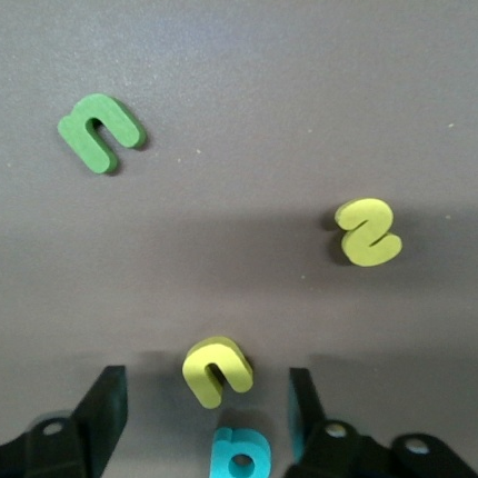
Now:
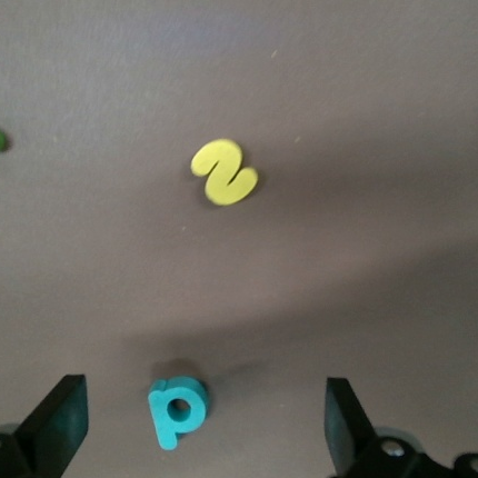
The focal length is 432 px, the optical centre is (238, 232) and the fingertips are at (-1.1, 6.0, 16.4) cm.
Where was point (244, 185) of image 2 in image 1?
[385, 251]
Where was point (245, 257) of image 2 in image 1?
[358, 323]
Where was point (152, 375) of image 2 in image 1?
[221, 420]
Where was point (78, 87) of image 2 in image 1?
[238, 104]
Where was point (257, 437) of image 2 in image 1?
out of view
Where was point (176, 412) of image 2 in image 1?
[236, 467]
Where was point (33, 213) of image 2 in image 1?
[150, 221]
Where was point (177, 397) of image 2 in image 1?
[243, 452]
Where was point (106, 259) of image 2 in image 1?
[211, 286]
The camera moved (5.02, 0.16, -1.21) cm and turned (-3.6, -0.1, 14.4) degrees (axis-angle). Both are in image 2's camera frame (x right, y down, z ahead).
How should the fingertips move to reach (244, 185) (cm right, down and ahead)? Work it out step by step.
Same point in image 1: (385, 251)
Lens distortion: small
Corrected for the turn = (385, 251) rotated by (3.6, 0.1, -14.4) degrees = (383, 187)
Shift in x = 383 - 244 = 139 px
Pixels from centre = 383 - 238 = 145 px
Depth = (focal length * move right - pixels from centre * move ahead) / shift = (432 * 5.02 - 145 * (-1.21)) / 139 = (2168.64 - (-175.45)) / 139 = 2344.09 / 139 = 16.9 cm
Right of the camera = (x - centre x) * depth / focal length = (244 - 238) * 16.9 / 432 = 0.2 cm
Down from the camera = (y - centre y) * depth / focal length = (185 - 232) * 16.9 / 432 = -1.8 cm
From the fingertips = (right, down, depth) - fingertips = (0.2, -1.8, 16.9) - (-1.1, 6.0, 16.4) = (1.3, -7.8, 0.5) cm
Between the fingers? no
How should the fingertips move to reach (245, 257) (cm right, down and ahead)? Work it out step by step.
Same point in image 1: (358, 323)
Lens distortion: small
Corrected for the turn = (358, 323) rotated by (3.6, 0.1, -14.4) degrees = (373, 263)
Shift in x = 373 - 245 = 128 px
Pixels from centre = 373 - 238 = 135 px
Depth = (focal length * move right - pixels from centre * move ahead) / shift = (432 * 5.02 - 135 * (-1.21)) / 128 = (2168.64 - (-163.35)) / 128 = 2331.99 / 128 = 18.2 cm
Right of the camera = (x - centre x) * depth / focal length = (245 - 238) * 18.2 / 432 = 0.3 cm
Down from the camera = (y - centre y) * depth / focal length = (257 - 232) * 18.2 / 432 = 1.1 cm
From the fingertips = (right, down, depth) - fingertips = (0.3, 1.1, 18.2) - (-1.1, 6.0, 16.4) = (1.4, -4.9, 1.8) cm
Between the fingers? no
